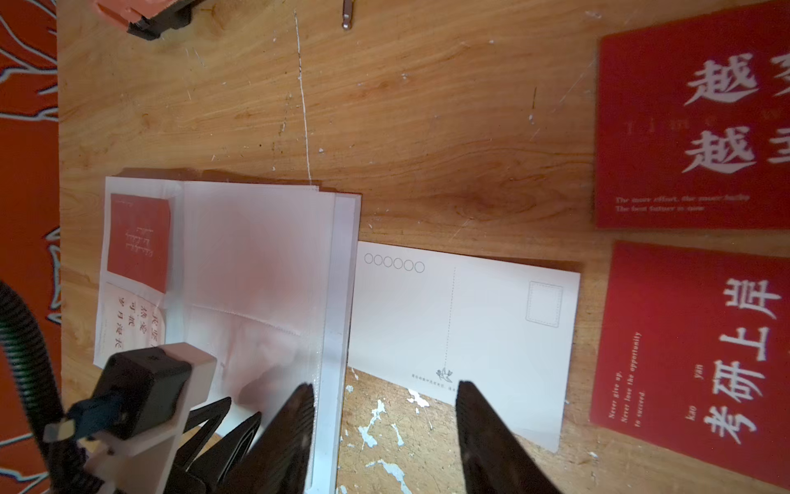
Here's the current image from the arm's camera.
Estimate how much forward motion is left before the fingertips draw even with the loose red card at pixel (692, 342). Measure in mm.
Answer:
36 millimeters
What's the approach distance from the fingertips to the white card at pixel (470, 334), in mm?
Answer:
71 millimeters
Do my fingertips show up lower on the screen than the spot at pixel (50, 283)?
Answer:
yes
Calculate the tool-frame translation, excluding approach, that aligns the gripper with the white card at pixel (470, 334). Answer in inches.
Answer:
2.1 inches to the right, then 1.6 inches down
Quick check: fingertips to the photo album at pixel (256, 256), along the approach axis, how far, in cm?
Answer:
16.0 centimeters
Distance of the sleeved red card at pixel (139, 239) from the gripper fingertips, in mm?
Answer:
374 millimeters
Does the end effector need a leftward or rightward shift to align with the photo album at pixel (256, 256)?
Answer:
left
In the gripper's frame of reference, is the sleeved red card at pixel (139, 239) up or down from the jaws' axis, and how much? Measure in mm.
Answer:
55 millimeters down
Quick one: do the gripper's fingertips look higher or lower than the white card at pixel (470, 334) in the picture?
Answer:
lower
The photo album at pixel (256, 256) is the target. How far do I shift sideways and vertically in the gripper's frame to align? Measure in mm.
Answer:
123 millimeters to the left, then 38 millimeters down
